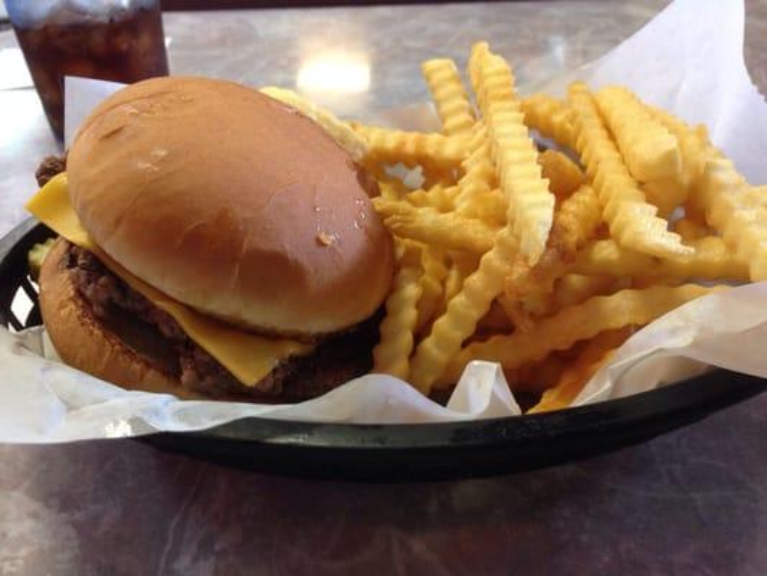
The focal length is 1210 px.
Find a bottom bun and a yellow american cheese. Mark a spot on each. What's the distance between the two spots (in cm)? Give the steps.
Bottom bun: at (164, 349), depth ≈ 37.7 cm
Yellow american cheese: at (193, 323), depth ≈ 36.2 cm
Offset in the image plane ≈ 1.4 cm
Depth offset = 37.7 - 36.2 = 1.5 cm
Total distance = sqrt(offset in the image plane^2 + depth offset^2) = sqrt(1.4^2 + 1.5^2) = 2.1 cm
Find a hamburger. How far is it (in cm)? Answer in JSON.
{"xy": [210, 246], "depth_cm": 35.5}
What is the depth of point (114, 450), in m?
0.382
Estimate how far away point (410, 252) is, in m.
0.405
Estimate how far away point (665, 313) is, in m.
0.361
